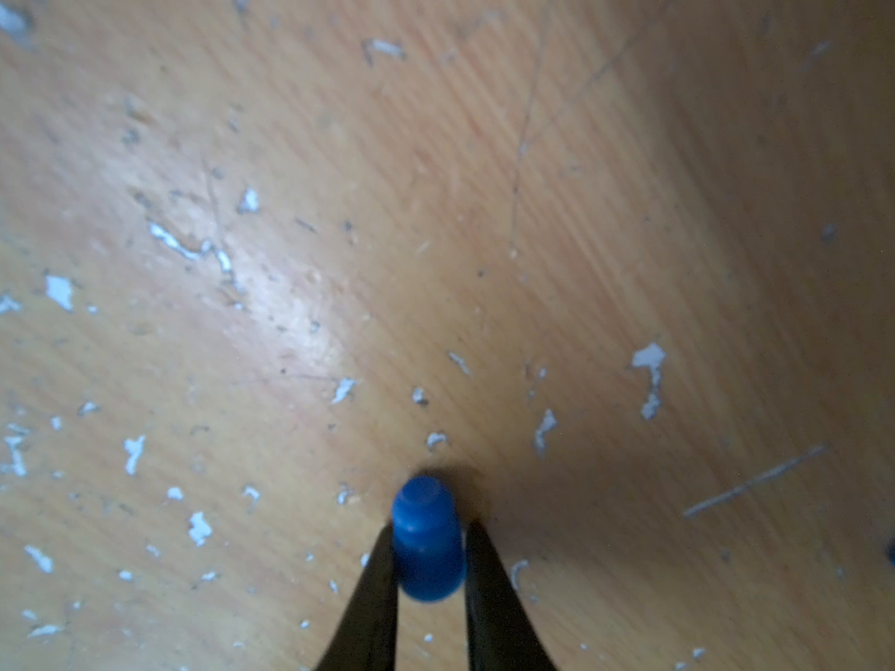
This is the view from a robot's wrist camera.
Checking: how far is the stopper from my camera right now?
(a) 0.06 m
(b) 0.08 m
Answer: (b) 0.08 m
